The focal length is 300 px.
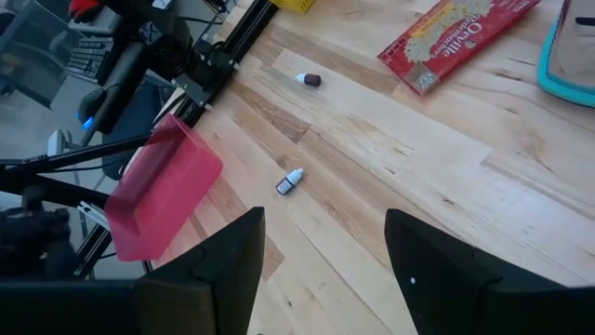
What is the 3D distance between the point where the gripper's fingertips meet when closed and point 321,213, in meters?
0.310

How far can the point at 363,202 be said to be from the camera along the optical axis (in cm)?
38.7

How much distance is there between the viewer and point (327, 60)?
0.515 metres

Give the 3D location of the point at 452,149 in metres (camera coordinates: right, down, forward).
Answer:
(0.177, -0.023, 0.347)

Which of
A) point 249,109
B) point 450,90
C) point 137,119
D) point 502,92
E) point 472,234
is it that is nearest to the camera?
point 472,234

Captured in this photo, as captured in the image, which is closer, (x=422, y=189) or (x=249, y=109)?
(x=422, y=189)

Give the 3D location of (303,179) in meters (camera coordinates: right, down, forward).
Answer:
(0.007, 0.015, 0.454)

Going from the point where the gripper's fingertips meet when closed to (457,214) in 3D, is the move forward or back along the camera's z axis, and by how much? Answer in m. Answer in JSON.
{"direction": "forward", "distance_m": 0.211}

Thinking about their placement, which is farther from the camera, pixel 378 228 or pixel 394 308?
pixel 378 228

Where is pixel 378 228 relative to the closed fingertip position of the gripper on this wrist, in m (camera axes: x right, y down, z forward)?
(0.086, 0.052, 0.254)

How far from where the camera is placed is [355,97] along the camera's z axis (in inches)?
17.85

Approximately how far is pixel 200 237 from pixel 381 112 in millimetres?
372

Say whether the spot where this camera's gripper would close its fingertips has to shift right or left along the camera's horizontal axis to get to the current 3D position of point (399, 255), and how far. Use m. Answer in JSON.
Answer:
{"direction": "right", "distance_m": 0.021}

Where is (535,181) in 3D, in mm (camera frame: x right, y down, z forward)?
(230, 12, 292)

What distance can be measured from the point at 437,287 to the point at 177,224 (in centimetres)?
56.7

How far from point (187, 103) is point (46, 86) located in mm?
1446

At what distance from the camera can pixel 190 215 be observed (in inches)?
22.70

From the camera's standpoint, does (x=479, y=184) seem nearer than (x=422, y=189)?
Yes

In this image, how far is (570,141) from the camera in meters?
0.287

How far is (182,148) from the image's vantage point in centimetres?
66.0

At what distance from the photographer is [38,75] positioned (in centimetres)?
156.9

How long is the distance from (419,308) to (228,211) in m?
0.465

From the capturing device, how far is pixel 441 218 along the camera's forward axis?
0.328 meters

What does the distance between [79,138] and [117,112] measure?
5.18 inches

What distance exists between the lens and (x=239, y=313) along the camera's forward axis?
0.251ft

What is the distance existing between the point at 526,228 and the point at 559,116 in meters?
0.118

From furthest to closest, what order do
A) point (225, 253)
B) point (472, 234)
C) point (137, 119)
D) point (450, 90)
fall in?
point (137, 119), point (450, 90), point (472, 234), point (225, 253)
